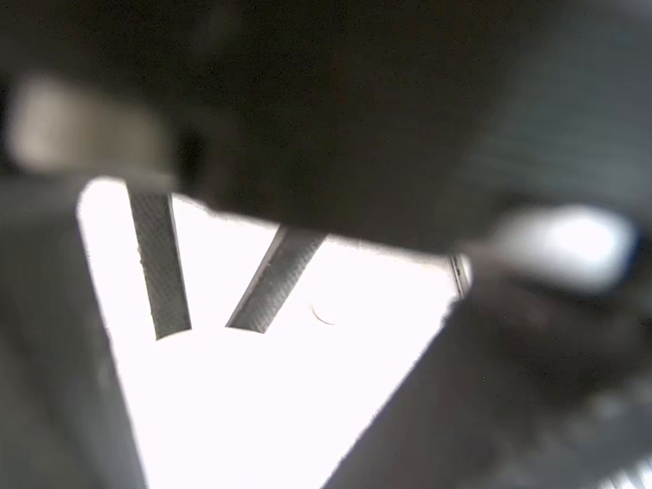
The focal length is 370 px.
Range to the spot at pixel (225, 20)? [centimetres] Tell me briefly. About 2.1 centimetres from the camera.
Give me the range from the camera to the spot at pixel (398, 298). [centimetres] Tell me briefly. It's about 43.4 centimetres away.
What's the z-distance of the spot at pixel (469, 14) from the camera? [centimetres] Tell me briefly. Depth: 2.2 centimetres.
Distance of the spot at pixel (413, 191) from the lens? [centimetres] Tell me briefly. Estimated at 2.6 centimetres.
